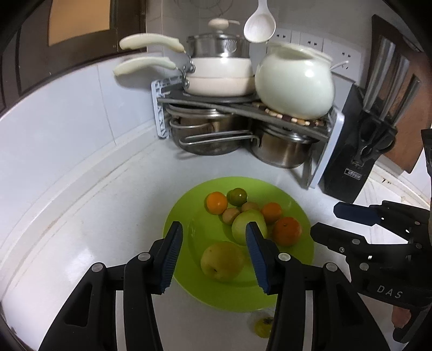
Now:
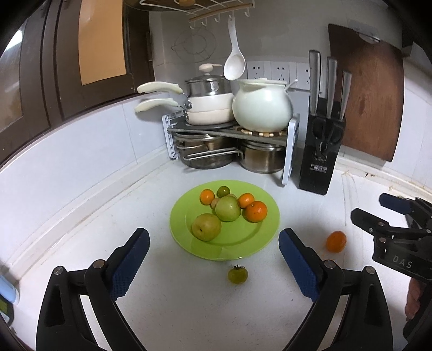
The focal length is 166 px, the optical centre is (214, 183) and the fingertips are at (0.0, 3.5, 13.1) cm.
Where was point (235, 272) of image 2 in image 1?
[264, 326]
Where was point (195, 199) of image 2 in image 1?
[197, 205]
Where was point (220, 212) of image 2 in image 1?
[243, 235]
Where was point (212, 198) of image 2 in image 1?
[224, 207]
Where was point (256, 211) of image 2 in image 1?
[291, 234]
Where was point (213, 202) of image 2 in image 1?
[226, 214]
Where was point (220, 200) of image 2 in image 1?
[241, 215]
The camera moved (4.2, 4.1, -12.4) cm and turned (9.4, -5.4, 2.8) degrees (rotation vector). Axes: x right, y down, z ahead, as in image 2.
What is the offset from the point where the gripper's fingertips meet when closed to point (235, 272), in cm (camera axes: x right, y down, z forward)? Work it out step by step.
In image 1: (264, 326)
Lens distortion: too large to triangulate
Depth ≈ 21.3 cm
Right of the camera ≈ 3.1 cm
Down from the camera ≈ 12.9 cm
From the fingertips = (right, down, depth) − fingertips = (3.1, 12.9, 21.3) − (0.0, 3.5, 13.1) = (3.1, 9.4, 8.2) cm
Between the fingers? no
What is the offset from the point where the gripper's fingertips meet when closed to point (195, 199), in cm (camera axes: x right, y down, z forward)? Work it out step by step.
In image 1: (197, 205)
Lens distortion: small
Corrected for the turn = (197, 205) rotated by (-9.4, 5.4, -2.8) degrees = (214, 234)
Parallax in y = 234 − 199 = 35 px
Pixels from centre = 234 − 183 = 51 px
Depth = (focal length × move down − pixels from centre × move ahead) / parallax = (166 × 4.1 − 51 × (-12.4)) / 35 = (680.6 − (-632.4)) / 35 = 1313 / 35 = 37.5 cm
Right of the camera ≈ -4.3 cm
Down from the camera ≈ 3.8 cm
From the fingertips = (right, down, depth) − fingertips = (-4.3, 3.8, 37.5) − (0.0, 3.5, 13.1) = (-4.3, 0.3, 24.4) cm
Between the fingers? no
